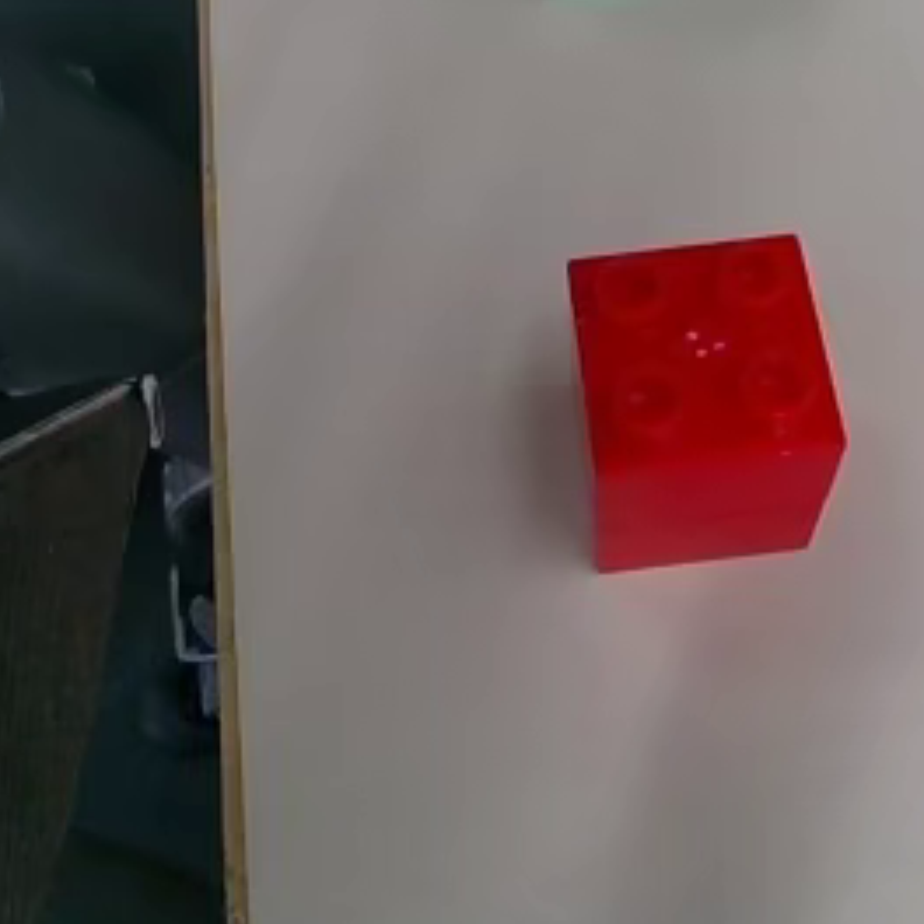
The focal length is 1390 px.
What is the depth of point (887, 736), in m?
0.184
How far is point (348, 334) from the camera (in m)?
0.215
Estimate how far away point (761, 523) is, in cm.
18.5
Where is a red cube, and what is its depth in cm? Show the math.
Location: (715, 418)
Endpoints: (586, 416), (832, 386)
Size in pixels = √((832 - 586)² + (416 - 386)²) = 248 px
True size ≈ 3.0 cm
Distance from the camera = focal length · true size / size in pixels = 1390 · 3.0 / 248 = 16.8 cm
